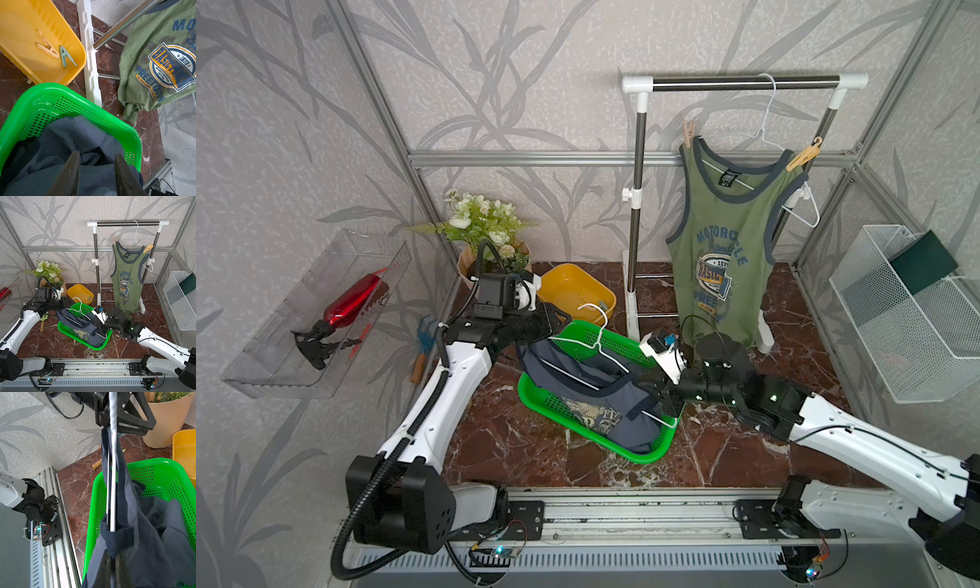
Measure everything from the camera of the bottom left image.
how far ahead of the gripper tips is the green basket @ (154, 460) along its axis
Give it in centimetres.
Approximately 28.8 cm.
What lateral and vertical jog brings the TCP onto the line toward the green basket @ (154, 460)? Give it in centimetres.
Roughly 12.9 cm to the right and 1.2 cm up.
